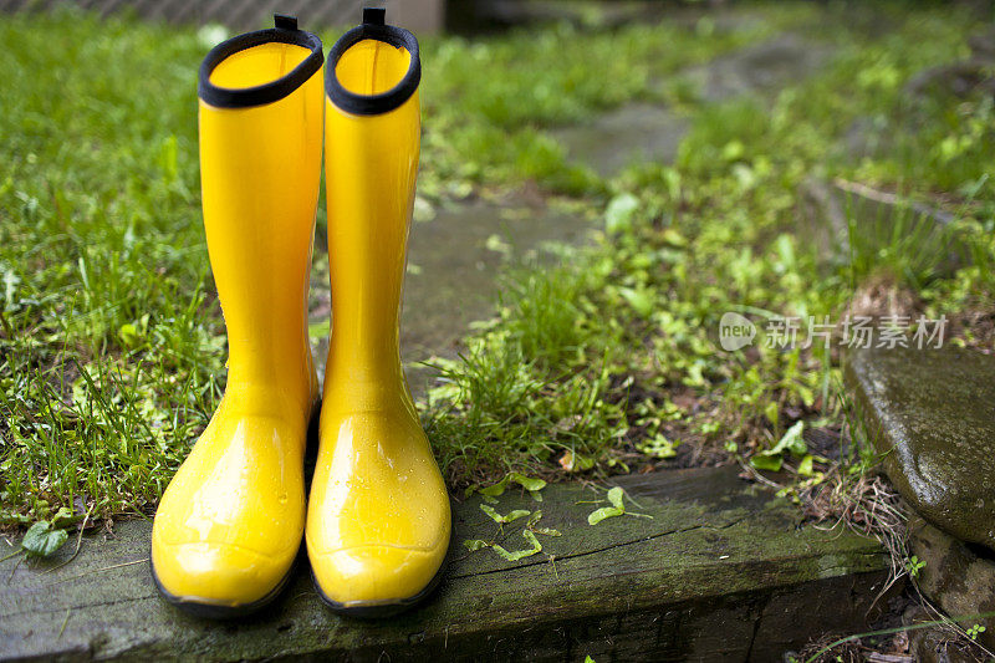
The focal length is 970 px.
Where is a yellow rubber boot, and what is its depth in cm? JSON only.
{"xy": [366, 368], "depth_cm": 73.8}
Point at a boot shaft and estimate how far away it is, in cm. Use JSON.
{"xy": [264, 200], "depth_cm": 67.5}
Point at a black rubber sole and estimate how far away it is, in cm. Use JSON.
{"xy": [219, 608], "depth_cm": 64.3}
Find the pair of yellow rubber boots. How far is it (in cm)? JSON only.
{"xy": [271, 348], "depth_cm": 72.5}
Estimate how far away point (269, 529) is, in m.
0.666
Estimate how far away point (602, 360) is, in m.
1.007
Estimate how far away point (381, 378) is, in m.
0.743
